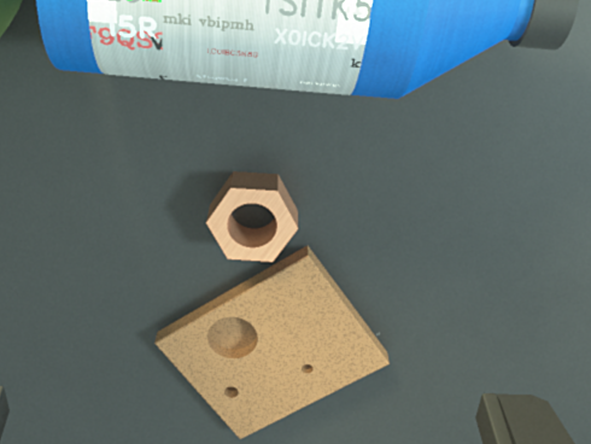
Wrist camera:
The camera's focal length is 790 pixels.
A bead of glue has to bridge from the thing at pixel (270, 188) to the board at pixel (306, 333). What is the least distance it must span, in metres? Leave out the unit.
0.010
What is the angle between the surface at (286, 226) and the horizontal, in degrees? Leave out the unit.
1
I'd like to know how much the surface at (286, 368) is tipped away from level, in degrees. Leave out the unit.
0
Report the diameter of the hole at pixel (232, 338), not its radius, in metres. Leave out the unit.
0.023
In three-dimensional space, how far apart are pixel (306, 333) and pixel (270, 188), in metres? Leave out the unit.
0.075
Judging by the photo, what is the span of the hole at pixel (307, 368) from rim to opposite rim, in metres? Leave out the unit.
0.005
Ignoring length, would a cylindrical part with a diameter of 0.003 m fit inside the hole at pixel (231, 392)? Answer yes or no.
Yes.
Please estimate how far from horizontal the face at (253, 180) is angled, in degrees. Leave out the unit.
90
